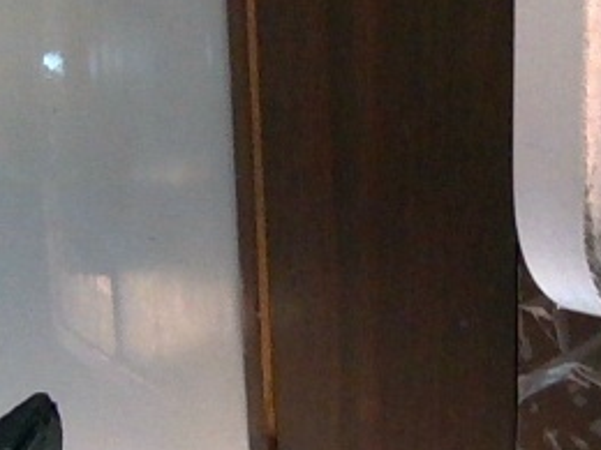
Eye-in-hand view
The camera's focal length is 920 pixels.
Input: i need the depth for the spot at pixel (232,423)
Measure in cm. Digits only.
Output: 30.4
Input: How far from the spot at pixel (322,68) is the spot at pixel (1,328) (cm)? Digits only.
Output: 11.6
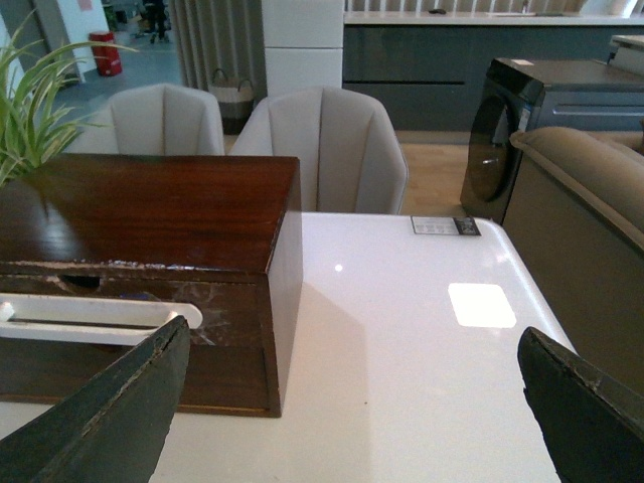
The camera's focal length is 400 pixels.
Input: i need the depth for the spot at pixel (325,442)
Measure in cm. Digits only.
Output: 45.0
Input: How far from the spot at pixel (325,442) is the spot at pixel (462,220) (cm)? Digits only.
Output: 57.8
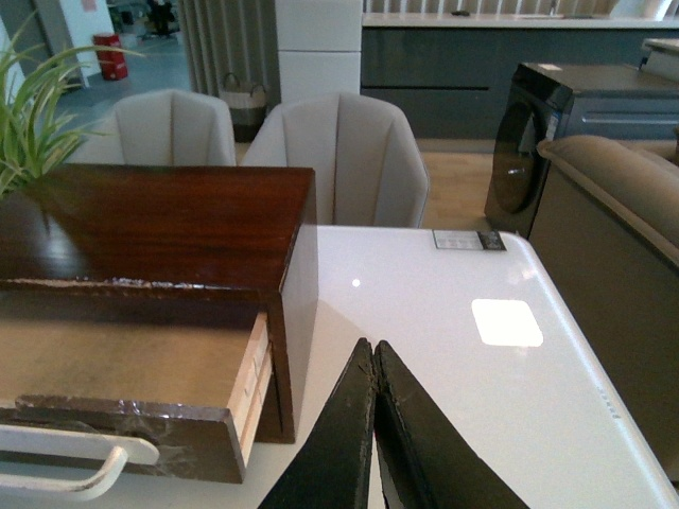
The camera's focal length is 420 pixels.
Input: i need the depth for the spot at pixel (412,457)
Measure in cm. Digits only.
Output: 6.6
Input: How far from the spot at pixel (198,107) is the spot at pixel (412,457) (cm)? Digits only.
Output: 110.4
